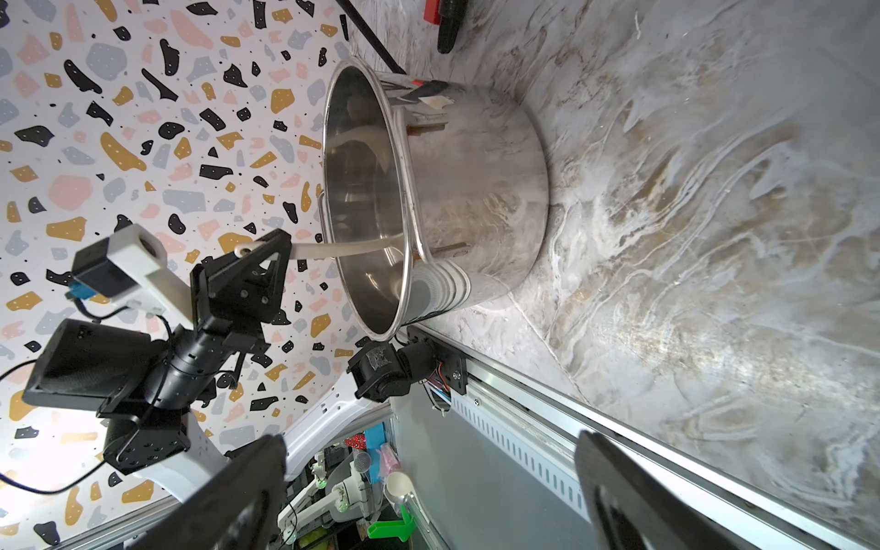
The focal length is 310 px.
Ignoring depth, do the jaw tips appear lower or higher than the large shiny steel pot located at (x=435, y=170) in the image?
Lower.
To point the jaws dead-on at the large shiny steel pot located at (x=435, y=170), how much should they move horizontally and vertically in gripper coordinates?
0.001 meters to the left, then 0.047 meters up.
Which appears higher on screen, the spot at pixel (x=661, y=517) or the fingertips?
The fingertips.
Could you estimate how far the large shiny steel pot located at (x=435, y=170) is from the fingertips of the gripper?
Approx. 0.190 meters.
